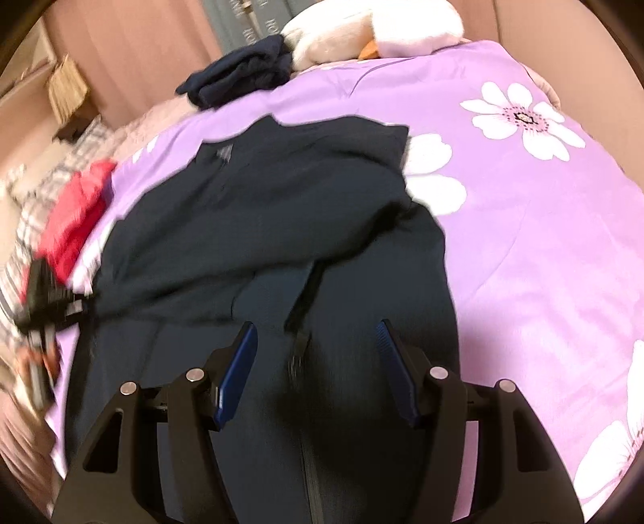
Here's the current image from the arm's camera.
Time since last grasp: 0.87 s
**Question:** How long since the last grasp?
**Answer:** It has been 0.87 s since the last grasp.

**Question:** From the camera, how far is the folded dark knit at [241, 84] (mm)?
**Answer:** 437 mm

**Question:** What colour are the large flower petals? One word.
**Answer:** White

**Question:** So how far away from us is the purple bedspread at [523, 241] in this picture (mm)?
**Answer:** 161 mm

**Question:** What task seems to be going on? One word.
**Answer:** Folding

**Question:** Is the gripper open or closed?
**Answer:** The gripper is open.

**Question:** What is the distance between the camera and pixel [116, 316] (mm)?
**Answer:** 254 mm

